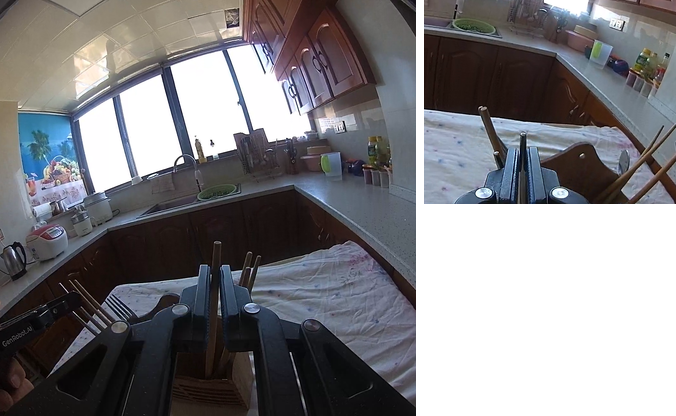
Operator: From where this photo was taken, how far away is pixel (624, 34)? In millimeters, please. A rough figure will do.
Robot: 1497
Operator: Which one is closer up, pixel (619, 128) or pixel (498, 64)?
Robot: pixel (619, 128)
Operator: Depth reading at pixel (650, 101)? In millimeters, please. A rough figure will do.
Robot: 959
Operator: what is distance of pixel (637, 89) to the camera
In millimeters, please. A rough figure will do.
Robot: 1086
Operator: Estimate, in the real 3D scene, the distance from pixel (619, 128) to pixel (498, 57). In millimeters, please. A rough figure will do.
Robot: 817
